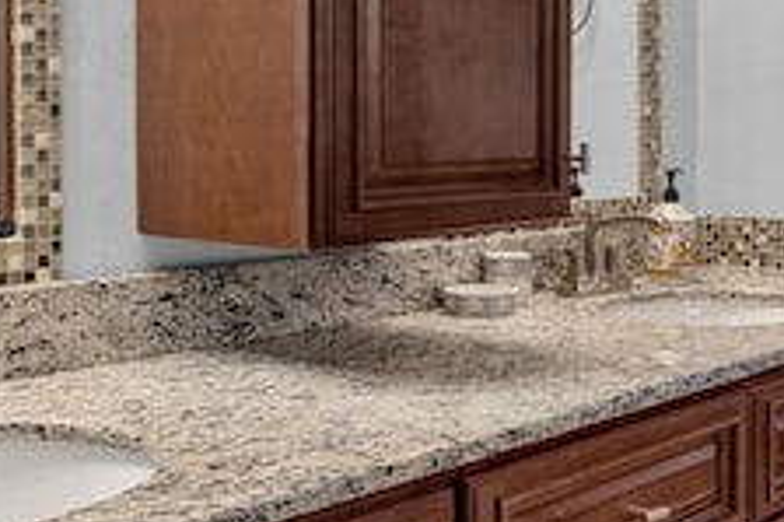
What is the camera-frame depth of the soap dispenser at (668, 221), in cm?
250.2
